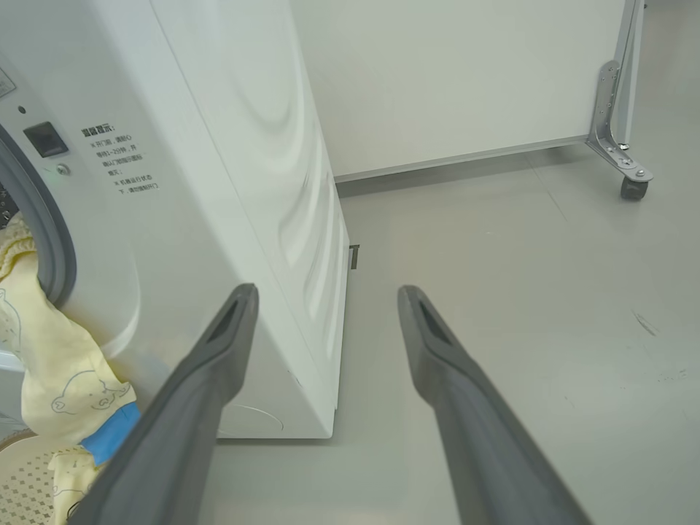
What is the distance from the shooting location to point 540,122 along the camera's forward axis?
81.1cm

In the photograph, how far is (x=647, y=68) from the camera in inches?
47.39

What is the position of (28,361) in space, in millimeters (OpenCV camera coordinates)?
(-316, 98, 316)

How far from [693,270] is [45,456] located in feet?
3.217

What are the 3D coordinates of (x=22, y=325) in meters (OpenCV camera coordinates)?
(-0.308, 0.060, 0.303)

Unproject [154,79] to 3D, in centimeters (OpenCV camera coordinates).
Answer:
(-11.1, -10.5, 19.1)

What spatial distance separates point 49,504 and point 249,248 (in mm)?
414

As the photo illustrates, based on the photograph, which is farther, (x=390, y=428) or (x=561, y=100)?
(x=561, y=100)

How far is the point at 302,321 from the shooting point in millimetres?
409

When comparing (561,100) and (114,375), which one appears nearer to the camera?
(114,375)

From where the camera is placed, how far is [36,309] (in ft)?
0.998

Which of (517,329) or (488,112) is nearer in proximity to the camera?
(517,329)

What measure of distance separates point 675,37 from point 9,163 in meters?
1.996

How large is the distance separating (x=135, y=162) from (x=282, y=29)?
35.5 cm

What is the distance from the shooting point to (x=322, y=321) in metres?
0.493

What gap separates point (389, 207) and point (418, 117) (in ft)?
0.698

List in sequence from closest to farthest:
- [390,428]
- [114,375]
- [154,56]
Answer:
[154,56]
[114,375]
[390,428]

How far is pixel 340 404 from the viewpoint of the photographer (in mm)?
527

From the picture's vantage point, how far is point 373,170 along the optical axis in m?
0.864

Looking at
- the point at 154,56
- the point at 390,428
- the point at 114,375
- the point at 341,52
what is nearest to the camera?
the point at 154,56

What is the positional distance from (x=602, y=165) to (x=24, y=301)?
1.059 meters

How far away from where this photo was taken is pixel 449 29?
2.248ft

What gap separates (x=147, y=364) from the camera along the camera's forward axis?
354 mm
